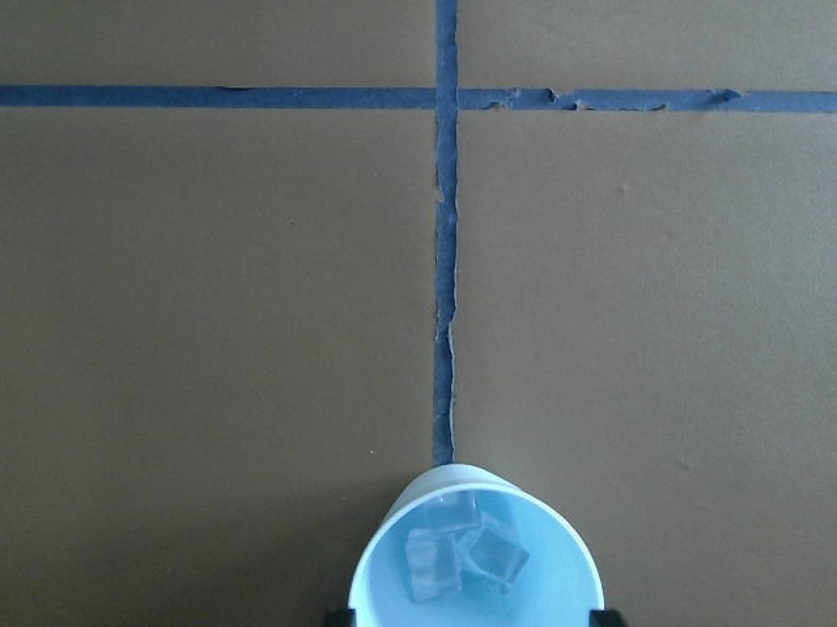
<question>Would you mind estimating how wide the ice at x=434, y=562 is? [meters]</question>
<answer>0.022 meters</answer>
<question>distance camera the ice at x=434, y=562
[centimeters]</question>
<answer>25.9 centimeters</answer>
